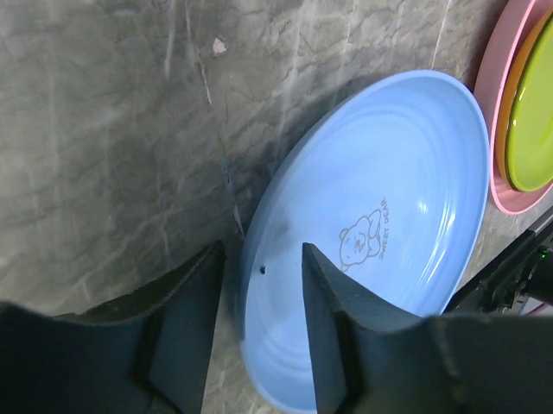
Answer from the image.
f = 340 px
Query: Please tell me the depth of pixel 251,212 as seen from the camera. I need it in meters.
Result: 0.158 meters
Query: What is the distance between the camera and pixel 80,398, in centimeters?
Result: 4.7 centimeters
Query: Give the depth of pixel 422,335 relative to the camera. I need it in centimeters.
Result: 3.4 centimeters
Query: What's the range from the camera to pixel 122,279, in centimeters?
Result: 13.2 centimeters
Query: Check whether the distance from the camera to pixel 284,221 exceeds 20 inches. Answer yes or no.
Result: No
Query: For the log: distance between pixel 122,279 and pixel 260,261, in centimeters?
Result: 6.2 centimeters
